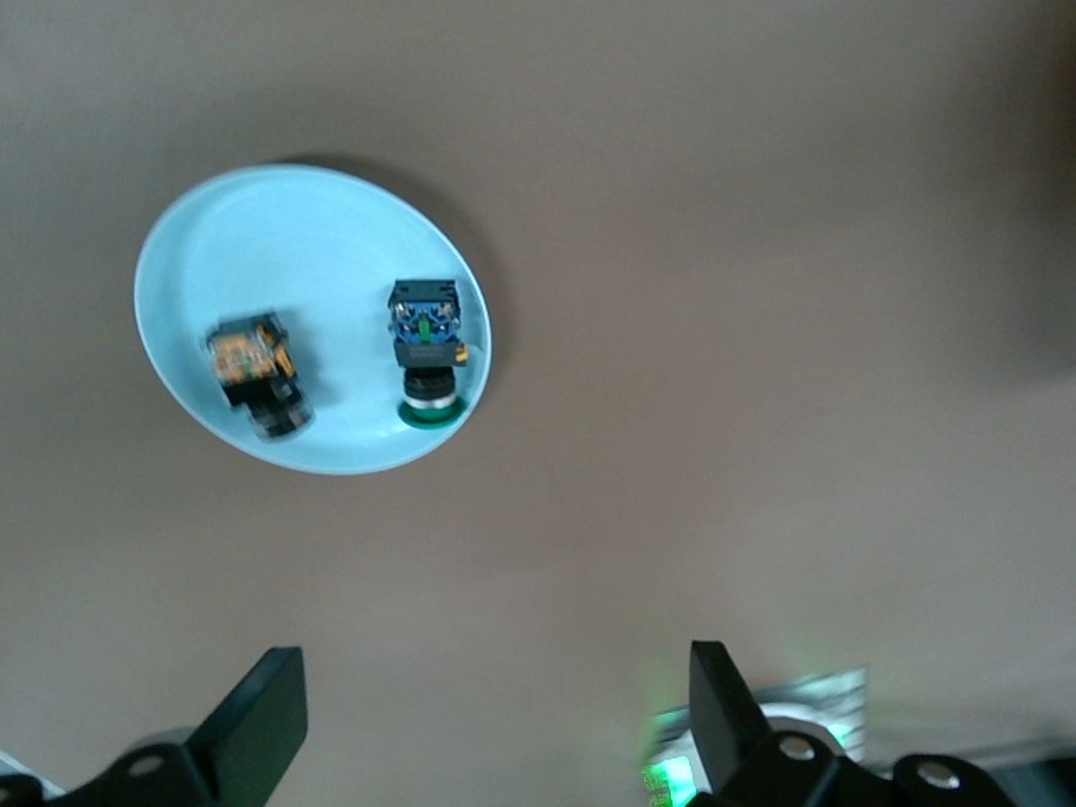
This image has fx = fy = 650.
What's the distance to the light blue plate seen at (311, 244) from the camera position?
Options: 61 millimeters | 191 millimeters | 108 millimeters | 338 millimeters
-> 338 millimeters
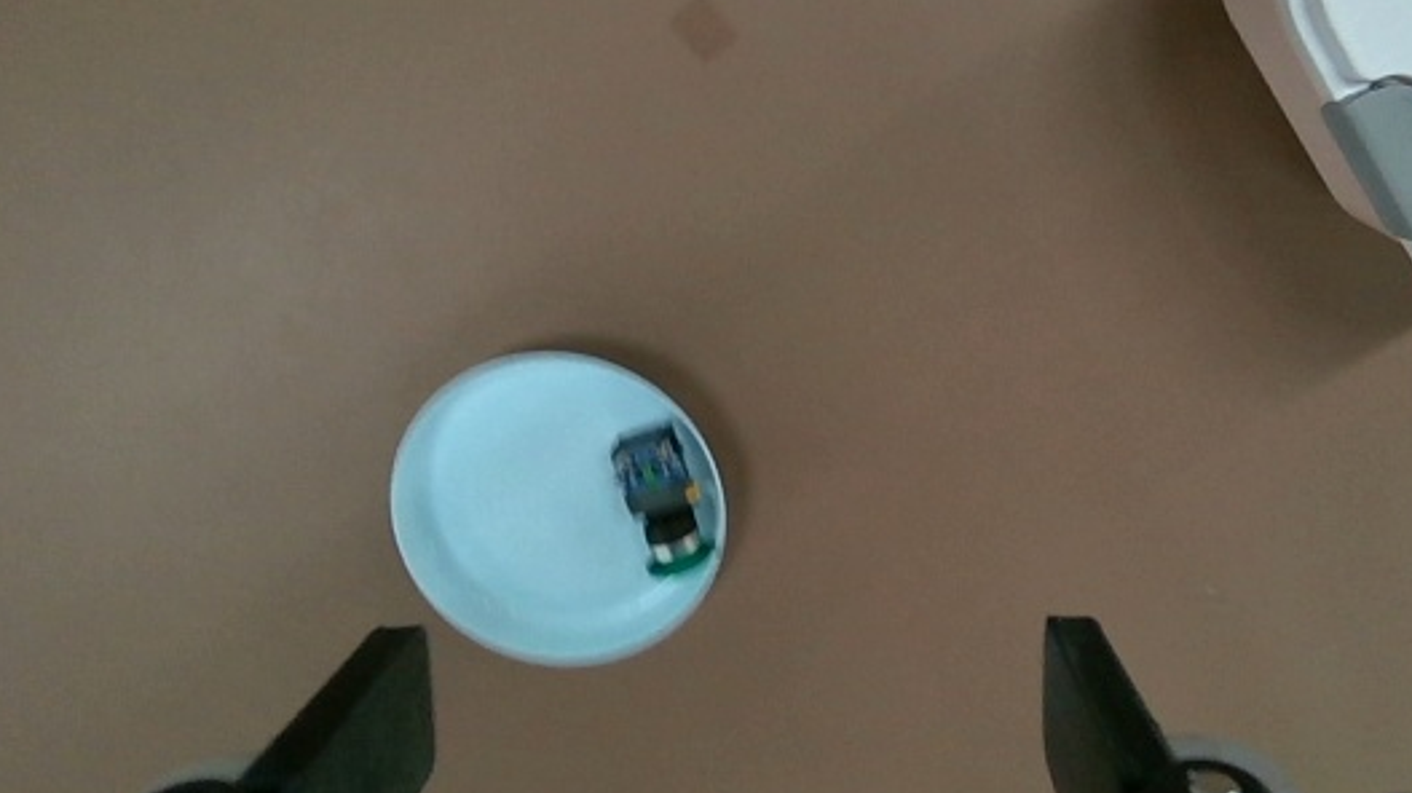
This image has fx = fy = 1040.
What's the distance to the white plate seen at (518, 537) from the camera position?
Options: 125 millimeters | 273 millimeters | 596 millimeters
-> 596 millimeters
